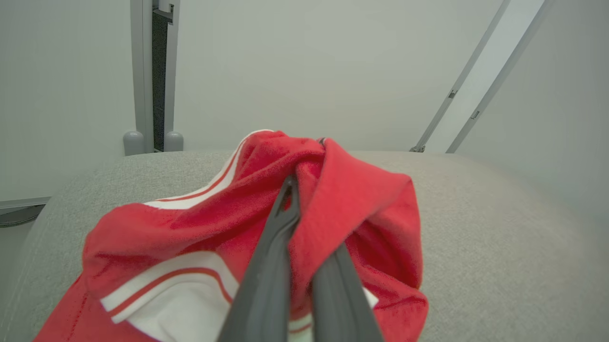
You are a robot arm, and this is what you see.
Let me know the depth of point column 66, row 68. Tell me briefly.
I'd say 375 mm.

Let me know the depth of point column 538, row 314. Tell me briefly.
I'd say 218 mm.

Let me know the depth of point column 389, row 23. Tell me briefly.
I'd say 634 mm.

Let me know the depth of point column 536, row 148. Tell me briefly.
I'd say 704 mm.

